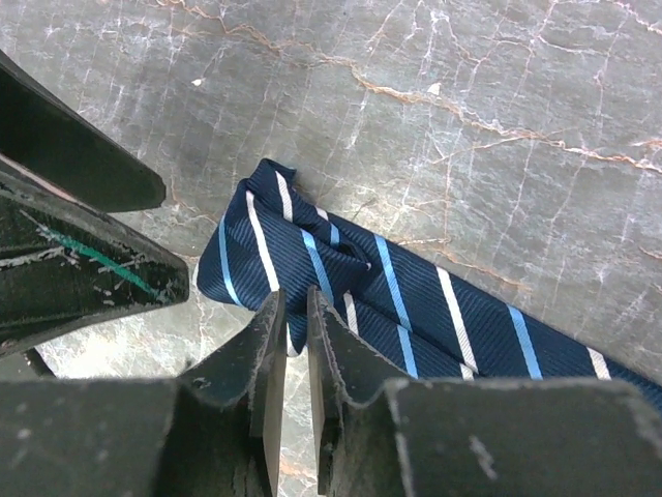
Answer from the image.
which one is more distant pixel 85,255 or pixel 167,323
pixel 167,323
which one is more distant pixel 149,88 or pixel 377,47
pixel 149,88
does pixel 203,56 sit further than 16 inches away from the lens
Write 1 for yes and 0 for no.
0
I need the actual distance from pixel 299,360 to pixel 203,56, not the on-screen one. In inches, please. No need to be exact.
about 6 inches
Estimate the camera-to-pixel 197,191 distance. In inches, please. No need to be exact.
about 8 inches
